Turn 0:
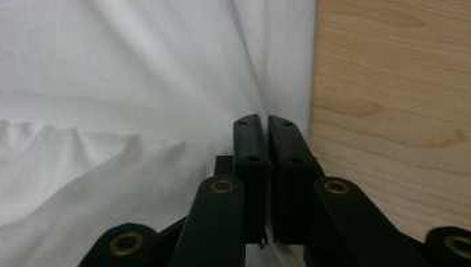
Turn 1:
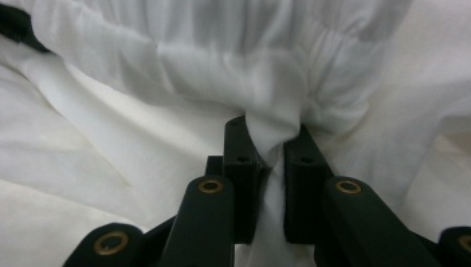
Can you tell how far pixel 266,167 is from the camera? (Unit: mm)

93 mm

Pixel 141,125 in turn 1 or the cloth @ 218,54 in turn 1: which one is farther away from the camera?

pixel 141,125 in turn 1

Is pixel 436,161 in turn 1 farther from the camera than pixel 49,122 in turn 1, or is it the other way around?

pixel 49,122 in turn 1

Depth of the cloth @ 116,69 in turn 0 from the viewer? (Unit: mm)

142 mm

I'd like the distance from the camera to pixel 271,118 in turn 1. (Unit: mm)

94 mm

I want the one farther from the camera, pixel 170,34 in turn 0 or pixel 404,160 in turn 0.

pixel 170,34 in turn 0

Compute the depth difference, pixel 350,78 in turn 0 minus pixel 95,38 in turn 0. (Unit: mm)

-22 mm

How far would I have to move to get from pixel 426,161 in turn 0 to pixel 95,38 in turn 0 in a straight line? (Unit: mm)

169 mm

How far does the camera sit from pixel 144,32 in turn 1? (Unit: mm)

101 mm

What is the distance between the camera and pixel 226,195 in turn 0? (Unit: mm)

68 mm

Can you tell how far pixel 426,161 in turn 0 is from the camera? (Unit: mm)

116 mm

